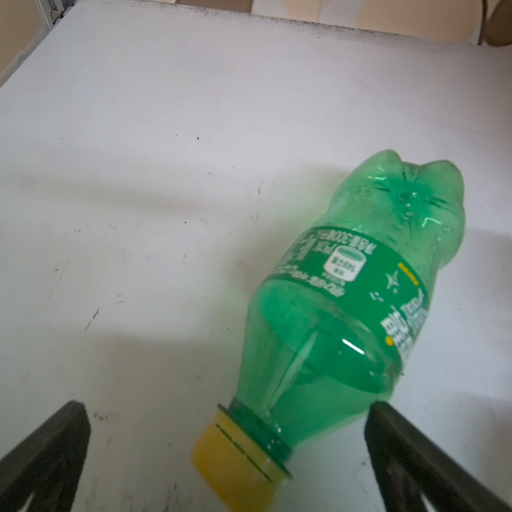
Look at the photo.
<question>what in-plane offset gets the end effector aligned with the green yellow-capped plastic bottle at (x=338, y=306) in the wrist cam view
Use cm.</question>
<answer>Right 3.9 cm and up 2.9 cm</answer>
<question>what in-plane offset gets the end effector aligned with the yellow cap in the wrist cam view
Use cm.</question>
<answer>Right 0.6 cm and down 1.1 cm</answer>
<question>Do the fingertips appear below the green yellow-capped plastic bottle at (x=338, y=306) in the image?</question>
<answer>Yes</answer>
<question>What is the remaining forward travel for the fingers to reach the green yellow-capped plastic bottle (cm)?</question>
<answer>1.9 cm</answer>
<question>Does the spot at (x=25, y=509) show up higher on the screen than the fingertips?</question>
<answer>No</answer>
